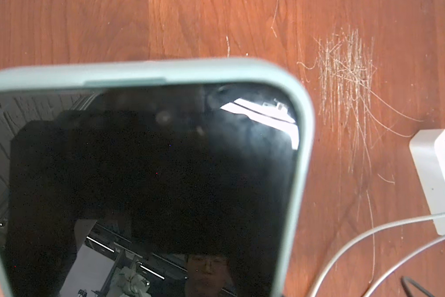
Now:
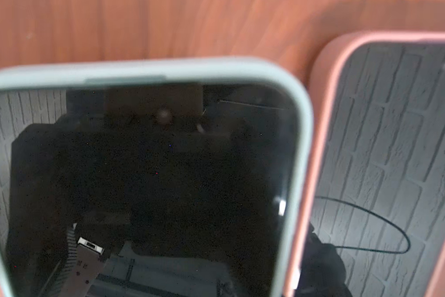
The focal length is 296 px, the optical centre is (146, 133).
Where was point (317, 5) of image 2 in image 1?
[132, 51]
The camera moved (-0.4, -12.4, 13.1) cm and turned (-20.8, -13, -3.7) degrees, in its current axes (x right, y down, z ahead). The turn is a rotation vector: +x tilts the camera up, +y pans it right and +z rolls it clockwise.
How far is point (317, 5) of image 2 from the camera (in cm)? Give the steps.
In image 1: (132, 51)
Lens distortion: small, but non-square pixels can throw off triangulation
Estimated depth ≈ 9.9 cm
